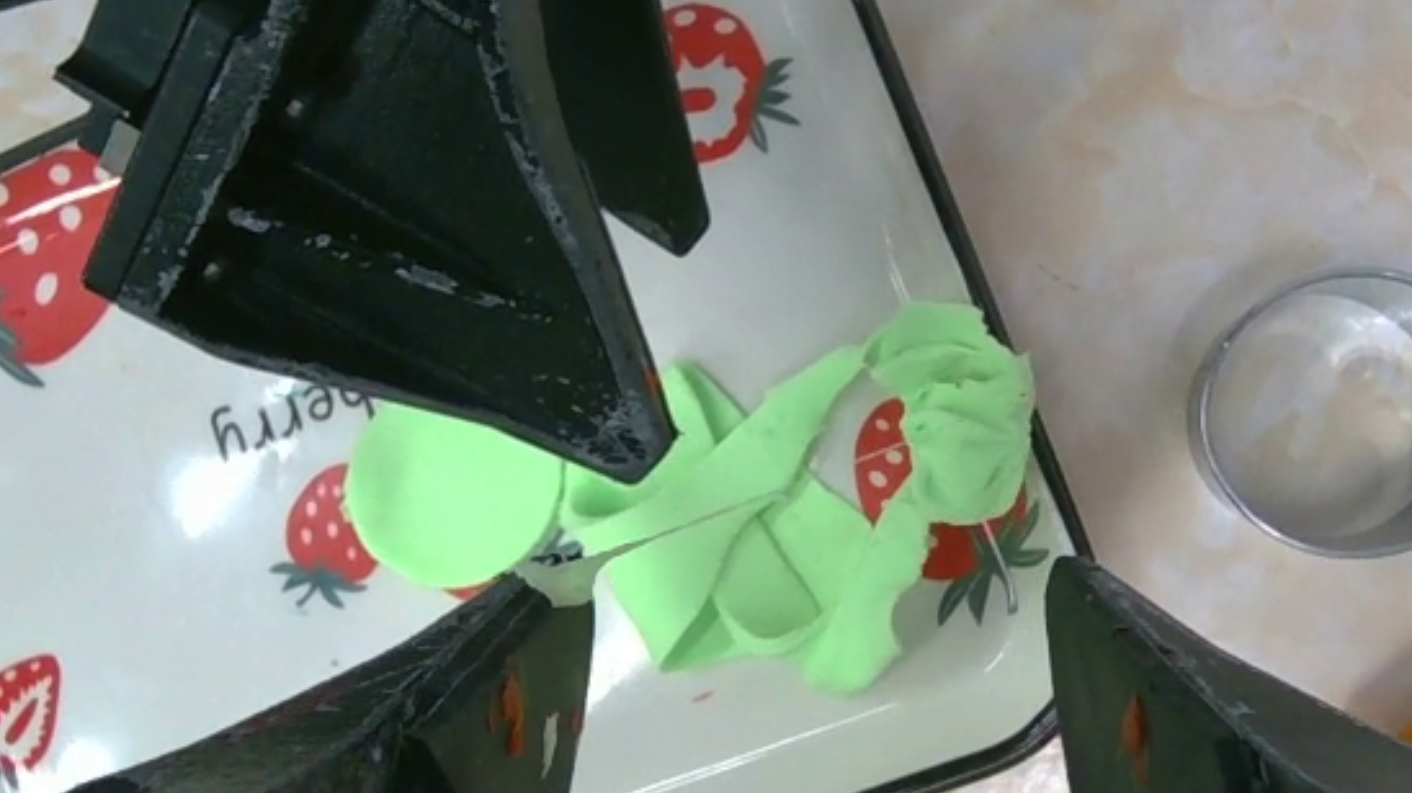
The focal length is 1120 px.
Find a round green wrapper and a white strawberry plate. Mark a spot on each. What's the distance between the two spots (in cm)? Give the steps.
Round green wrapper: pixel (449, 485), depth ≈ 31.9 cm
White strawberry plate: pixel (106, 575), depth ≈ 33.8 cm
Gap in the image plane ≈ 11.6 cm
Depth gap = 33.8 - 31.9 = 1.9 cm
Distance = √(gap in the image plane² + depth gap²) = √(11.6² + 1.9²) = 11.8 cm
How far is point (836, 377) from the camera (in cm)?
30.8
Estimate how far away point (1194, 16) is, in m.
0.303
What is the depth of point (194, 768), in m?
0.079
